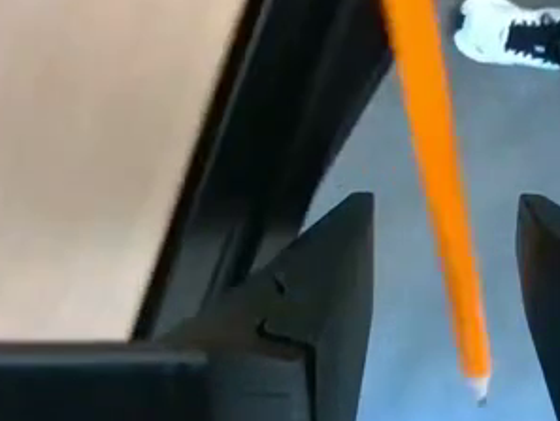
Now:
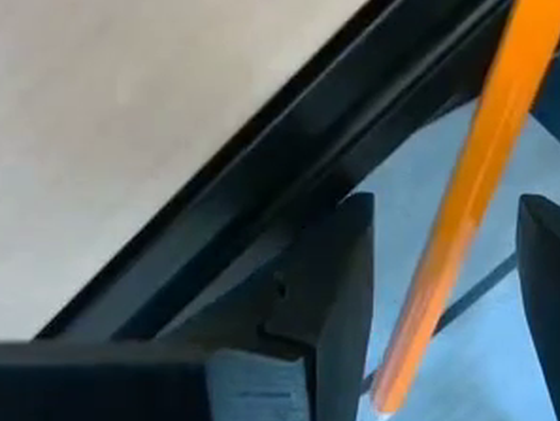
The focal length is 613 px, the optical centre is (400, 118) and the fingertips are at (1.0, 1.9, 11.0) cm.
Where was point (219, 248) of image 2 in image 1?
[250, 237]
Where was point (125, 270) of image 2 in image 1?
[176, 261]
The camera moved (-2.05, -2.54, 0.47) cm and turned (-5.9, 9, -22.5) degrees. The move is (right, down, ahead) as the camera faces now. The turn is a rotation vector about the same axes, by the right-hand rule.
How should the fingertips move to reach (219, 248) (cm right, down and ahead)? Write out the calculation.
Match in image 1: (250, 237)
Lens distortion: small
Corrected for the turn = (250, 237) rotated by (5.9, -9, 22.5) degrees = (123, 90)
Disparity in y = 90 - 248 = -158 px
Pixels from centre = 90 - 118 = -28 px
Depth = (focal length * move down - pixels from centre * move ahead) / disparity = (613 * (-2.54) - (-28) * 0.47) / (-158) = (-1557.02 - (-13.16)) / (-158) = -1543.86 / (-158) = 9.8 cm
Right of the camera = (x - centre x) * depth / focal length = (219 - 400) * 9.8 / 613 = -2.9 cm
Down from the camera = (y - centre y) * depth / focal length = (248 - 118) * 9.8 / 613 = 2.1 cm
Offset = (right, down, depth) - fingertips = (-2.9, 2.1, 9.8) - (1.0, 1.9, 11.0) = (-3.9, 0.2, -1.2) cm
Is that point where the fingertips would close? maybe
